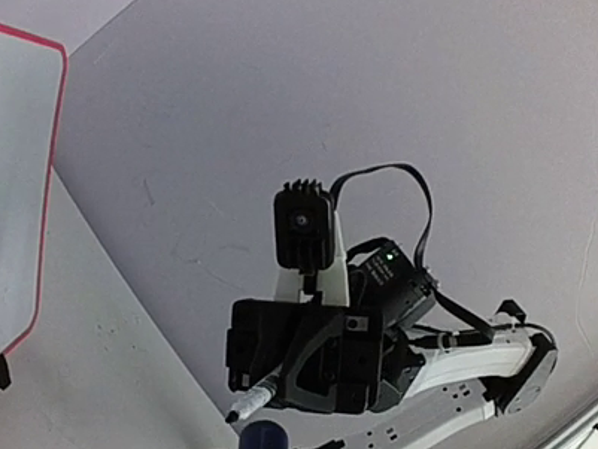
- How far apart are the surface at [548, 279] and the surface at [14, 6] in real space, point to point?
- approx 93.4 centimetres
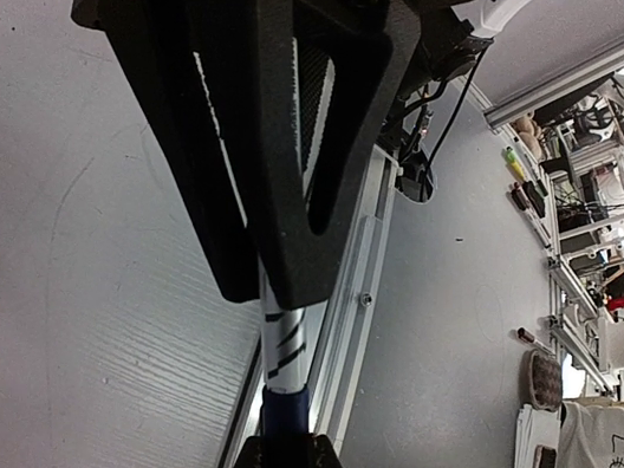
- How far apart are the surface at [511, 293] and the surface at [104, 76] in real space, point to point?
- approx 56.4 centimetres
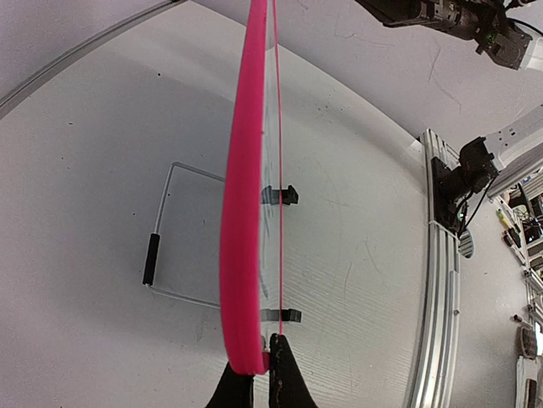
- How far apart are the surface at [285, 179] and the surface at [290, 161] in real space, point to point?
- approx 3.8 centimetres
